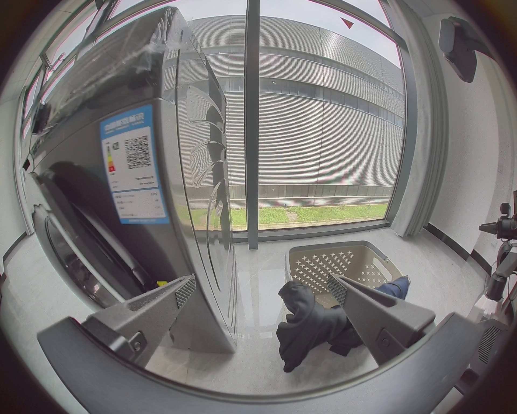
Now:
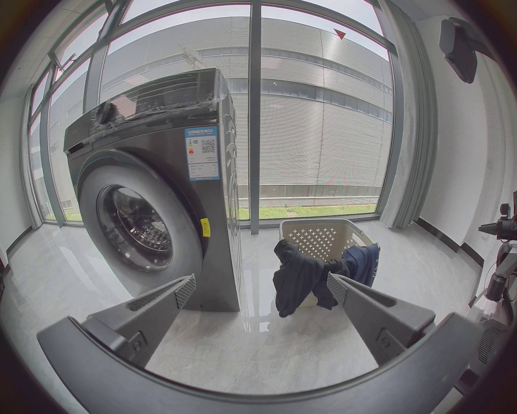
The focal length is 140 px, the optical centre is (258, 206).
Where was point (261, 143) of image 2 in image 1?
[260, 142]
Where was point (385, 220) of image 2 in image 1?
[396, 228]
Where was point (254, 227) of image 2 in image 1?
[252, 240]
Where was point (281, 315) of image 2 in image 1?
[286, 371]
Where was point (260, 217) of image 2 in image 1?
[259, 225]
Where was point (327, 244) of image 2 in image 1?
[341, 268]
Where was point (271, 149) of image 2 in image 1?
[270, 148]
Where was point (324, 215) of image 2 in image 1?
[331, 224]
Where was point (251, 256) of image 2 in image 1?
[249, 279]
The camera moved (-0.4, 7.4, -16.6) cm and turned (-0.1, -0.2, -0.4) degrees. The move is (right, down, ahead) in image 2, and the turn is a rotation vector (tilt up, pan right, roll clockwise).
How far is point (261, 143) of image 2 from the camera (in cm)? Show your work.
In image 1: (260, 142)
Lens distortion: small
Without the rotation = (260, 142) rotated by (0.1, 0.2, 0.4) degrees = (261, 142)
Shift in y = 142 - 143 = -1 px, too small to triangulate
Depth by eye ≈ 100.2 cm
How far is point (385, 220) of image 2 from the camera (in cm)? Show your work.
In image 1: (396, 228)
Lens distortion: too large to triangulate
Depth by eye ≈ 116.7 cm
